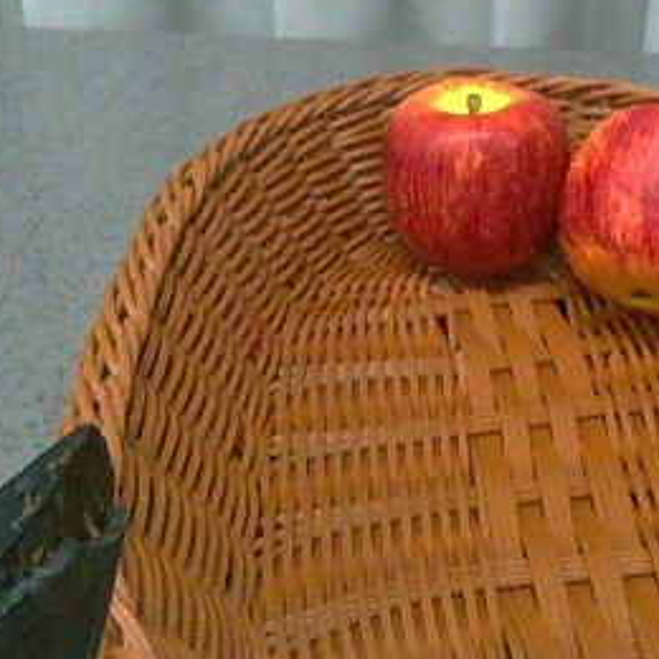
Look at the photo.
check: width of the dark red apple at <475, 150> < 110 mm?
Yes.

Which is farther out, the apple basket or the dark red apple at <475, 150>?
dark red apple

